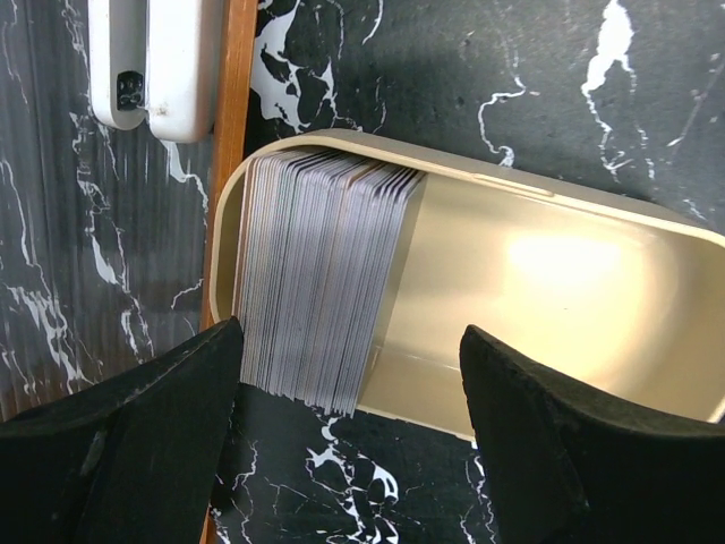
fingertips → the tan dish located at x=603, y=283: 11 cm
